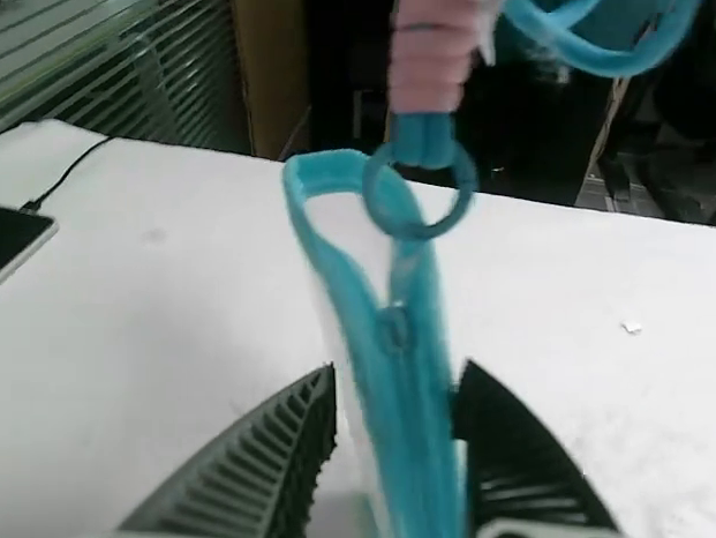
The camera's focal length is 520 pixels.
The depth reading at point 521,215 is 51.7 centimetres.
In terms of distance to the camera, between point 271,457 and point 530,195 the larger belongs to point 530,195.
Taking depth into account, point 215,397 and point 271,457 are 26.9 centimetres apart.
